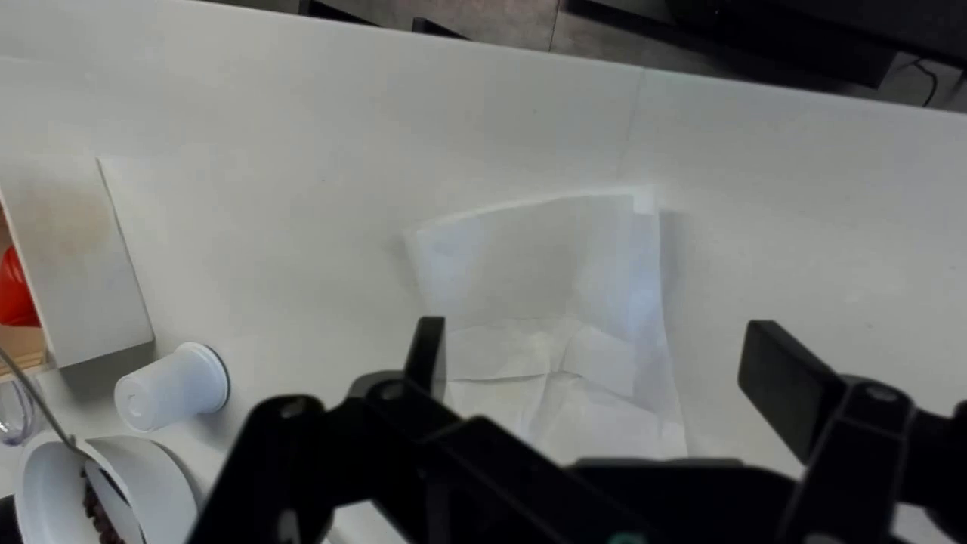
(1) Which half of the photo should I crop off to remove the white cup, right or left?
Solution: left
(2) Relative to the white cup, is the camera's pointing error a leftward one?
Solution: no
